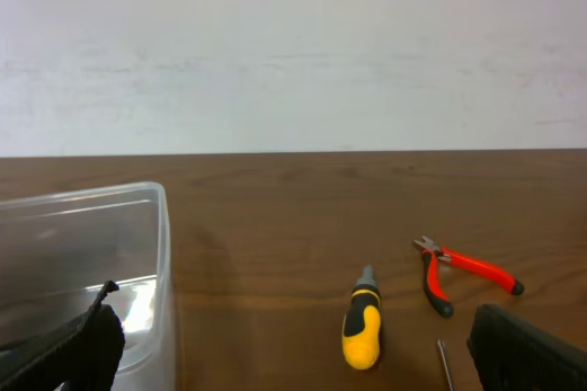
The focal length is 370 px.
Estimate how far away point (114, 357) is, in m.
0.09
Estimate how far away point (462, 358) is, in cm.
27.6
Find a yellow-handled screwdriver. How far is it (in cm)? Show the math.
Location: (362, 319)
Opposite edges: (345, 317), (380, 317)
Apparent size = 380 - 345 = 35 px
Actual size: about 2.6 cm
Distance = focal length * actual size / apparent size = 370 * 2.6 / 35 = 27.5 cm
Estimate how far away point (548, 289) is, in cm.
33.7
